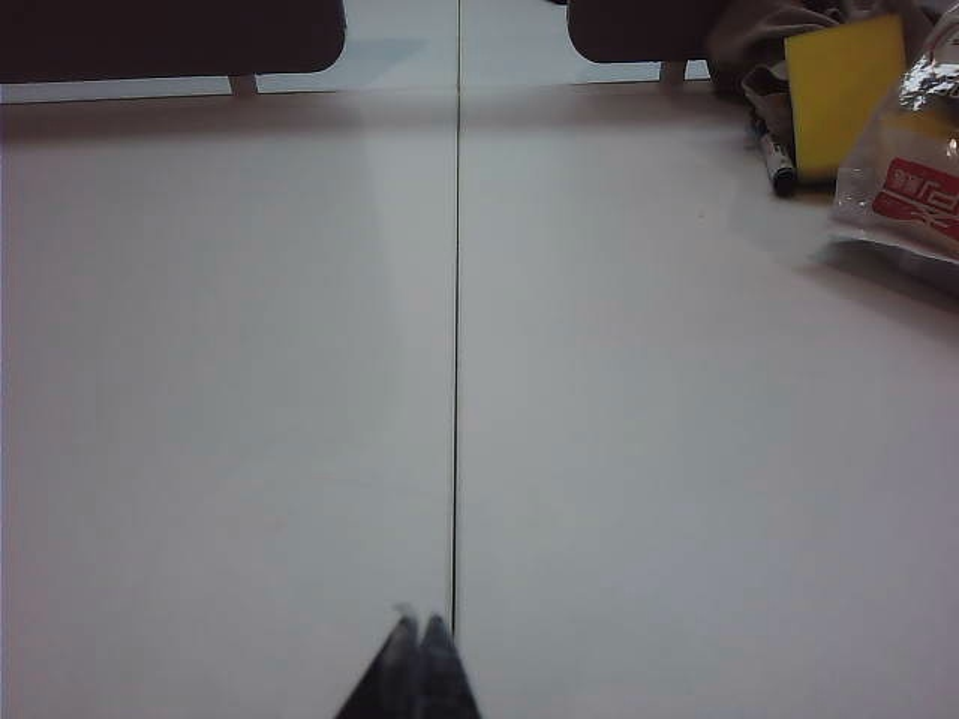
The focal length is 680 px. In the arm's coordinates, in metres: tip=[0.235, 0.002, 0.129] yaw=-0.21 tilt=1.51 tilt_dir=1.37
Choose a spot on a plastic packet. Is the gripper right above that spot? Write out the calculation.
Plastic packet: at (907, 171)
Where the gripper would land: below the picture
Offset right in the picture ~ 0.211 m
Offset up in the picture ~ 0.284 m
Picture right, in the arm's axes = (cos(yaw), sin(yaw)) = (cos(-0.21), sin(-0.21)) = (0.978, -0.208)
Picture up, in the arm's axes = (-sin(yaw), cos(yaw)) = (0.208, 0.978)
Move = offset right * picture right + offset up * picture up = 0.211 * (0.978, -0.208) + 0.284 * (0.208, 0.978) = (0.265, 0.234) m
Target = tip + move = (0.235, 0.002) + (0.265, 0.234) = (0.500, 0.236) m
Distance to move = sqrt(0.265**2 + 0.234**2) = 0.354 m
Lined up (within 0.02 m)? 0.354 >= 0.02, so no
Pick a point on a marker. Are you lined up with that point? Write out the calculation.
Marker: at (778, 164)
Where the gripper would land: below the picture
Offset right in the picture ~ 0.190 m
Offset up in the picture ~ 0.396 m
Picture right, in the arm's axes = (cos(yaw), sin(yaw)) = (cos(-0.21), sin(-0.21)) = (0.978, -0.208)
Picture up, in the arm's axes = (-sin(yaw), cos(yaw)) = (0.208, 0.978)
Move = offset right * picture right + offset up * picture up = 0.190 * (0.978, -0.208) + 0.396 * (0.208, 0.978) = (0.268, 0.348) m
Target = tip + move = (0.235, 0.002) + (0.268, 0.348) = (0.503, 0.350) m
Distance to move = sqrt(0.268**2 + 0.348**2) = 0.439 m
Lined up (within 0.02 m)? 0.439 >= 0.02, so no
